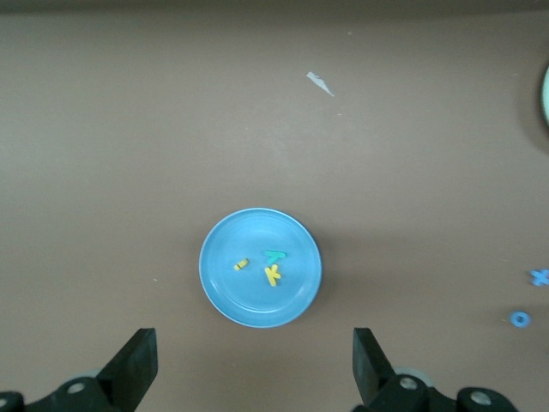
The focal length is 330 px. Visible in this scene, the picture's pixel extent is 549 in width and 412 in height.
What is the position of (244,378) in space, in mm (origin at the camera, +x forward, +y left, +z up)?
(577, 58, -295)

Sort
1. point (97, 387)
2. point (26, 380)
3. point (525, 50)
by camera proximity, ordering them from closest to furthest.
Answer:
point (97, 387) → point (525, 50) → point (26, 380)

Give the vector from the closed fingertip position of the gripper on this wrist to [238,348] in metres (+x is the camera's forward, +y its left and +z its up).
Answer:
(0.409, 0.056, -0.178)

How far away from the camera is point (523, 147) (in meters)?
0.51

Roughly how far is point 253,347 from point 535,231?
0.49 meters

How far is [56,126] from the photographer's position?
56.4 cm

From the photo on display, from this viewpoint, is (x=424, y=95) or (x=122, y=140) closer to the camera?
(x=424, y=95)

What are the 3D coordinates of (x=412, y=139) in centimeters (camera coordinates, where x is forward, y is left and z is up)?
(52.2, -21.3, 11.1)

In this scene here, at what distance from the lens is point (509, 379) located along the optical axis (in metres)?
0.54

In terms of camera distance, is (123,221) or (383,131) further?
(123,221)

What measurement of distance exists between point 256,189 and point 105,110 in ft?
0.94

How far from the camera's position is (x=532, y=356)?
53.7 cm

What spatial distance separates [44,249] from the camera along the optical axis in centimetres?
58.6

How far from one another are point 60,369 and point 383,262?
60.9 centimetres

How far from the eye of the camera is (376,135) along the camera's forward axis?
525mm

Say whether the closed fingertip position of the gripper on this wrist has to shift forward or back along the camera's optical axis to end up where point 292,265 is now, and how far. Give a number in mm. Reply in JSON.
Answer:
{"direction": "forward", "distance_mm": 382}

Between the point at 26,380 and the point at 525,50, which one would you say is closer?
the point at 525,50

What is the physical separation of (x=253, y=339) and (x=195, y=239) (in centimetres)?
19.8

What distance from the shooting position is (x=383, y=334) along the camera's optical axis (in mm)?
552

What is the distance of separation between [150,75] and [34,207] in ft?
1.02

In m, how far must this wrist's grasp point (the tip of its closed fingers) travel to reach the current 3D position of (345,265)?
0.40

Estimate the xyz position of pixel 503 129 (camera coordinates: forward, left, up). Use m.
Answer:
(0.510, -0.351, 0.125)

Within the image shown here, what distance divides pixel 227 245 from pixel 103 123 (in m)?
0.29

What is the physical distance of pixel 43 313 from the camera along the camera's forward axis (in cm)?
59.6

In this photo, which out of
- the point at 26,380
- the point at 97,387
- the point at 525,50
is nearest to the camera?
the point at 97,387

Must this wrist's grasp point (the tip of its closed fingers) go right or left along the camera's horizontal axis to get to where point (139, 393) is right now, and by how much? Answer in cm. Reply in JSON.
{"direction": "left", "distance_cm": 4.4}

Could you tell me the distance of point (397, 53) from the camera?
1.680 feet
